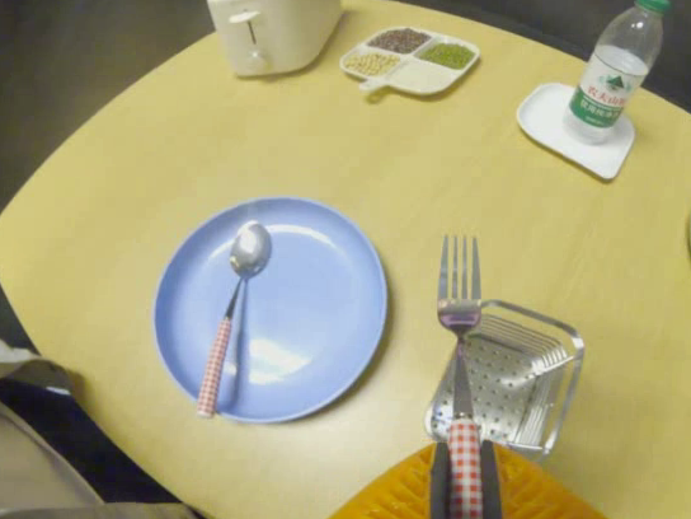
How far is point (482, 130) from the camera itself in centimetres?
43.0

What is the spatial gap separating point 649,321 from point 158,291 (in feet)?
1.503

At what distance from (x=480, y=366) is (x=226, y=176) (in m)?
0.356

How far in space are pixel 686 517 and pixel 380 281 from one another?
385 millimetres

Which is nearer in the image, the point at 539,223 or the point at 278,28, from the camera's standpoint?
the point at 539,223

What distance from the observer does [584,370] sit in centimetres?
29.9

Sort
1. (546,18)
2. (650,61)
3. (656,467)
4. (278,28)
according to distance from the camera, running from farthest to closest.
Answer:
(546,18) → (278,28) → (650,61) → (656,467)

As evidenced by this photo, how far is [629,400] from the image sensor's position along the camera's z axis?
278 millimetres

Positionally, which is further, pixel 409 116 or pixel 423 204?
pixel 409 116

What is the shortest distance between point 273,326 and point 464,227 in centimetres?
20.3

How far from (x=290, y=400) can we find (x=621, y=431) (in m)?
0.285

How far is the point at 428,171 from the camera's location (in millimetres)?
416

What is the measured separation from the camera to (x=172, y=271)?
1.225 feet

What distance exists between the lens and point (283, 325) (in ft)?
1.176

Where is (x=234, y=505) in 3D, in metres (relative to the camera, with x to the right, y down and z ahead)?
(-0.118, 0.238, 0.299)

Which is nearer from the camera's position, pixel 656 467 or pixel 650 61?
pixel 656 467

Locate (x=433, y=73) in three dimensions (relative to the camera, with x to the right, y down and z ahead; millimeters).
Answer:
(94, -271, 470)

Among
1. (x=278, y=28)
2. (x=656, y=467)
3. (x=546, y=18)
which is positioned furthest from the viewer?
(x=546, y=18)

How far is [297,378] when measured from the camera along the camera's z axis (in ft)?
1.092

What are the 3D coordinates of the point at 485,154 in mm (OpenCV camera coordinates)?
(144, -131, 414)

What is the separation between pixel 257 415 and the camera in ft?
1.038

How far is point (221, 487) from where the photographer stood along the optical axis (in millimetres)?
308

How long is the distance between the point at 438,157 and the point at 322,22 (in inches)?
12.02
